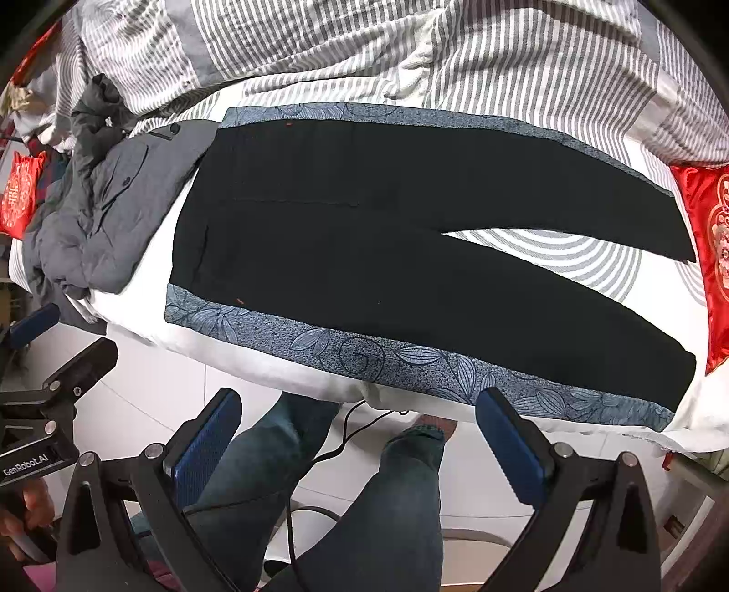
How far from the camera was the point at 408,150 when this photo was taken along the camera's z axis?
0.995 ft

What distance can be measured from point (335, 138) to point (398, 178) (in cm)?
10.6

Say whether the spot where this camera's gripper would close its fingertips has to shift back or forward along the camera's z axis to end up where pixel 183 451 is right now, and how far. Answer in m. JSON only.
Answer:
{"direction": "back", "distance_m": 0.063}

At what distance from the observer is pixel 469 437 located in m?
0.721

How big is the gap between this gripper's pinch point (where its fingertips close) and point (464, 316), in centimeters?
18.1

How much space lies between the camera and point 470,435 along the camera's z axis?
72.1 centimetres

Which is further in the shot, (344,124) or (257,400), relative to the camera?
(257,400)

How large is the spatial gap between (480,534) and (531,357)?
87.2 centimetres

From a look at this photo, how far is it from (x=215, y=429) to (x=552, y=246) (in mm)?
343

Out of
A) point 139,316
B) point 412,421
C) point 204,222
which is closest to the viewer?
point 204,222

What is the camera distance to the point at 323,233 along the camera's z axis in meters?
0.300

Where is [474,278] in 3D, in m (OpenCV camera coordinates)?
(0.119, -0.032, 0.270)

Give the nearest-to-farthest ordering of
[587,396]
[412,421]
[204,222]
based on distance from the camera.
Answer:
[587,396]
[204,222]
[412,421]

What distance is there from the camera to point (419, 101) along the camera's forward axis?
1.106 ft

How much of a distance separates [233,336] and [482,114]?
45.8 cm

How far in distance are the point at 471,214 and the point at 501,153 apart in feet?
0.350

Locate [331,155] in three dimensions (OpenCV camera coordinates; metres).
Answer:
(-0.034, -0.194, 0.313)

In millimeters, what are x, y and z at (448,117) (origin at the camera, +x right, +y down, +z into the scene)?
(123, -262, 302)

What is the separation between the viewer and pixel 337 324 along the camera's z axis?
0.297 m

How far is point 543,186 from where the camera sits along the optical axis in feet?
0.857

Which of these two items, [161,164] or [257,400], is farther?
[257,400]

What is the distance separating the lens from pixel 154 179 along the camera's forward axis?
36.6 cm

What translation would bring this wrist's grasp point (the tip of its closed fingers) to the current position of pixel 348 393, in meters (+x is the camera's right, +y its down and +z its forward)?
(-0.014, 0.068, 0.210)

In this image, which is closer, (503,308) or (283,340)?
(503,308)

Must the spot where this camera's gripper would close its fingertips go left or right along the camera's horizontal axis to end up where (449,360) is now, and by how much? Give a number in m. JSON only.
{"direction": "right", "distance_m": 0.094}

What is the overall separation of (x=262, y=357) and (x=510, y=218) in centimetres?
34.3

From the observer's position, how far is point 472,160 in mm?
286
